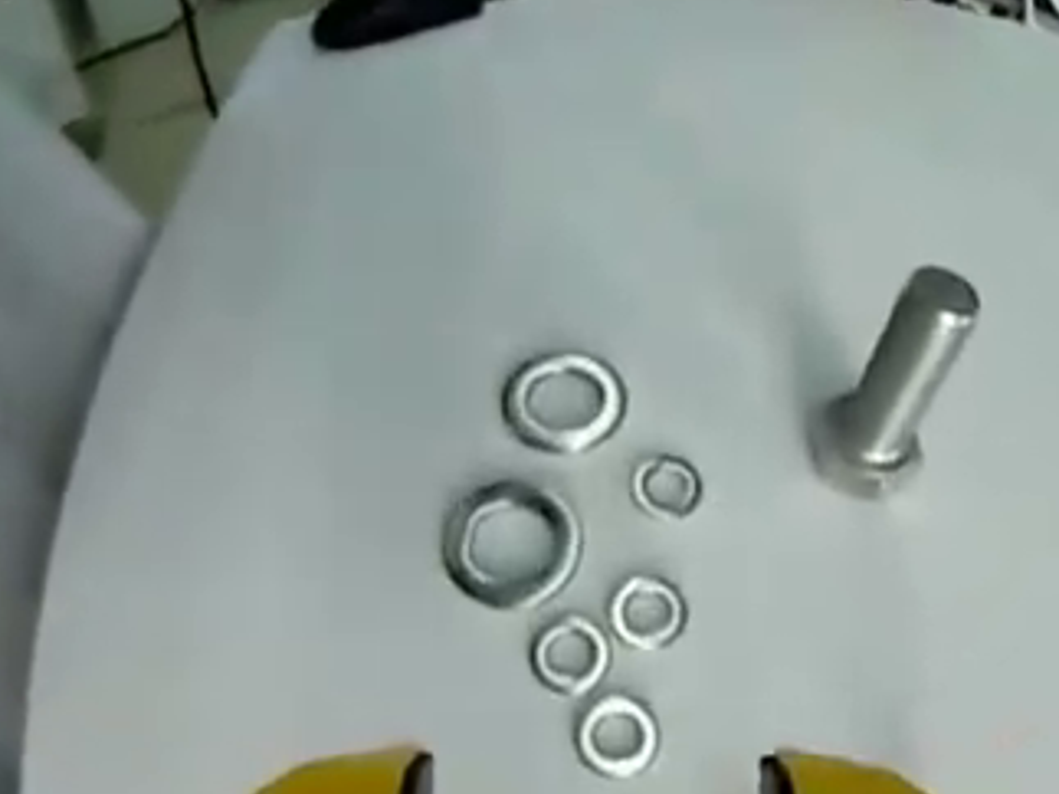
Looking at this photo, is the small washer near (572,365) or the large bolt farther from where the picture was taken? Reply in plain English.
My answer is the small washer.
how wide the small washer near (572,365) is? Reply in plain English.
Maybe 0.035 metres.
